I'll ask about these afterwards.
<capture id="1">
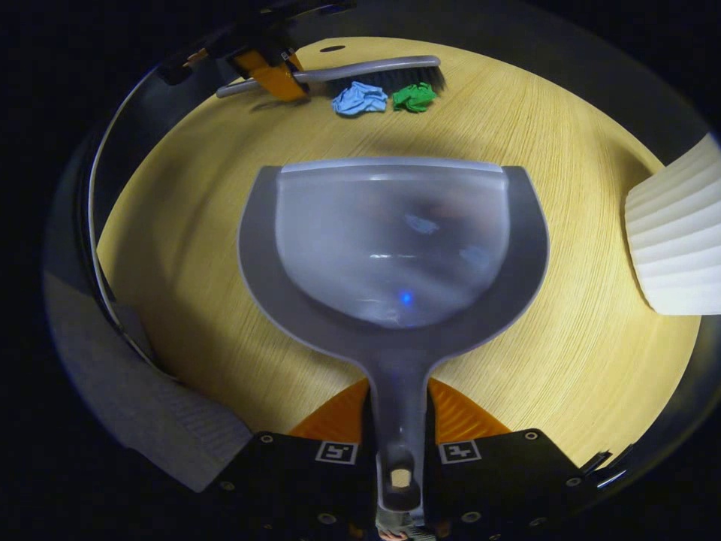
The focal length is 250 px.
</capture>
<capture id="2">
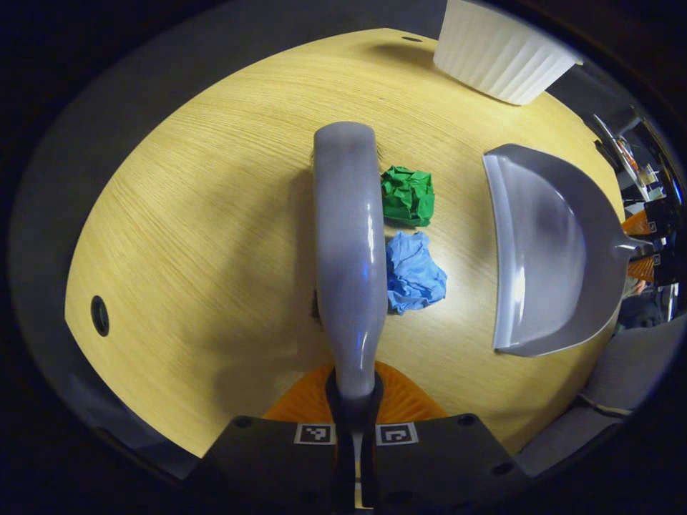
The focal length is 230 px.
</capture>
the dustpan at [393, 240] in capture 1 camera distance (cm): 16.0
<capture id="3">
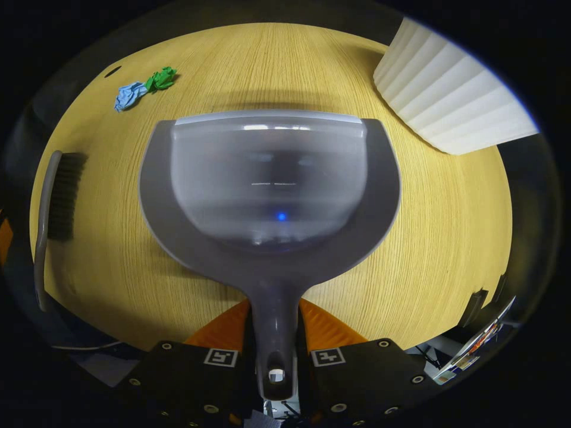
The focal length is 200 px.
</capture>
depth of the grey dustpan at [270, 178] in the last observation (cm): 15.9
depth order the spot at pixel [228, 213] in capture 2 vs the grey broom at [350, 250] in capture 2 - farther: spot at pixel [228, 213] in capture 2
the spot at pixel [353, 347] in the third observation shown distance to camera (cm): 6.1
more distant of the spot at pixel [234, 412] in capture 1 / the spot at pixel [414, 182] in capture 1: spot at pixel [234, 412] in capture 1
